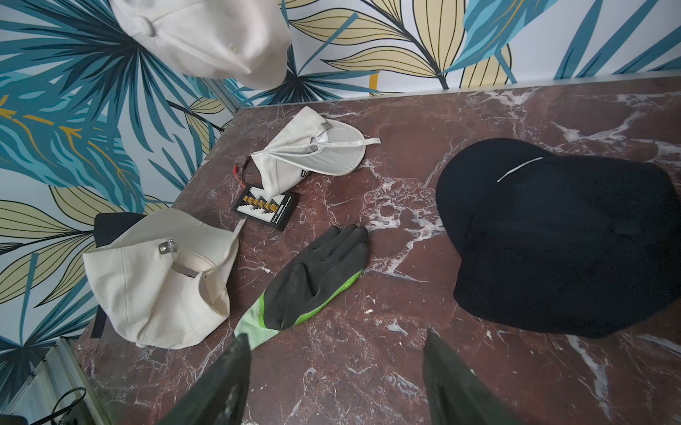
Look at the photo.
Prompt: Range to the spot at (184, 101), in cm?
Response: 71.2 cm

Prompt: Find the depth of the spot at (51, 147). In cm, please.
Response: 50.9 cm

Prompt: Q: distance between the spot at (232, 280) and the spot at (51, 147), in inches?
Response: 19.3 in

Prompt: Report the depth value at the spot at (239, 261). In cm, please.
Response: 45.6 cm

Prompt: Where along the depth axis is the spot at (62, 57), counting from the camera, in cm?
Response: 50.4 cm

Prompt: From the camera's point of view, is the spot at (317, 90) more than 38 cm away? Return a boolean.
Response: true

